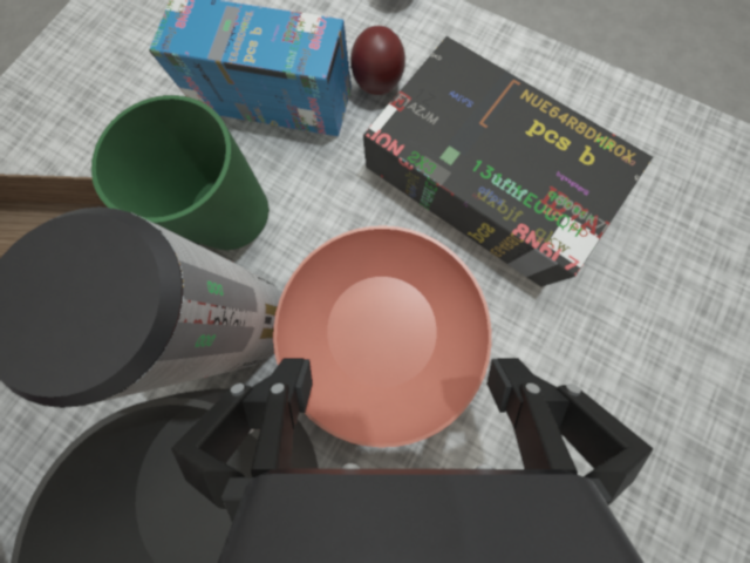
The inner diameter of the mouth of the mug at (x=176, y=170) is 70 millimeters.
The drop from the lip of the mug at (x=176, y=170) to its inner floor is 69 millimeters.
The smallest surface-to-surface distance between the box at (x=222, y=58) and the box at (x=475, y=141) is 34 millimeters.
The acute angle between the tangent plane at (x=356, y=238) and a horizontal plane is 69 deg.
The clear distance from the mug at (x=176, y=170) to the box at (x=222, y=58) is 44 millimeters.
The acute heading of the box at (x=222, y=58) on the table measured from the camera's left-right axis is 12 deg.
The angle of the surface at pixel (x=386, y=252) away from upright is 36 deg.
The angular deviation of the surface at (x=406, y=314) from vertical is 90 deg.
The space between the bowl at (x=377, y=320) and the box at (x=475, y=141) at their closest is 31 millimeters.
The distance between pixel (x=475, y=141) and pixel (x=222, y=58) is 172 millimeters.
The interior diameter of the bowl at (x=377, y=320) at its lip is 122 millimeters.
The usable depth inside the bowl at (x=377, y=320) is 36 millimeters.
